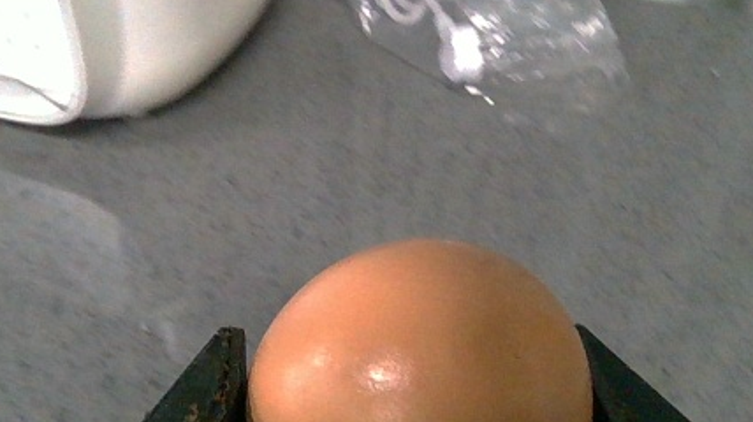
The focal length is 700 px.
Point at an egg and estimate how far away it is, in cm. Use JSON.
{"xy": [423, 391], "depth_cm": 7.5}
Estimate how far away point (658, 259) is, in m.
0.327
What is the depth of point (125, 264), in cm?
32.8
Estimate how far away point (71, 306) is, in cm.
31.0
